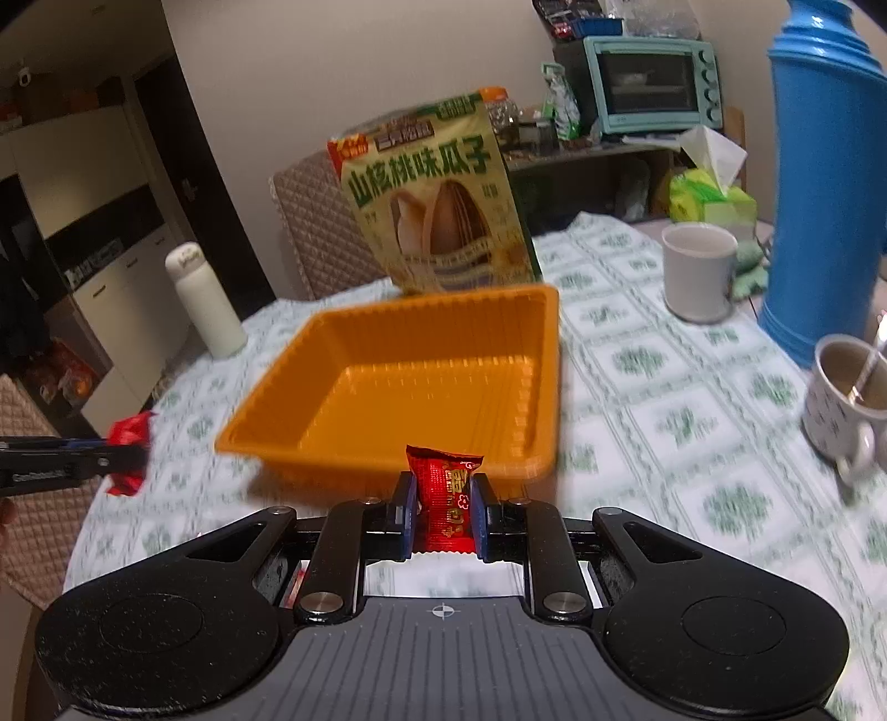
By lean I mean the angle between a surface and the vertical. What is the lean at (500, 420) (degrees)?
Around 89 deg
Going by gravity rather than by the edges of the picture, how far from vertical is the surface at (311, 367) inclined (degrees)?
Around 15 deg
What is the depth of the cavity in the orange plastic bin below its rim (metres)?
Around 0.066 m
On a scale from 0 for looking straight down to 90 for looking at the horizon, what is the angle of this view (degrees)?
Around 55 deg
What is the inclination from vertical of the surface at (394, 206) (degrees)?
Around 3 deg
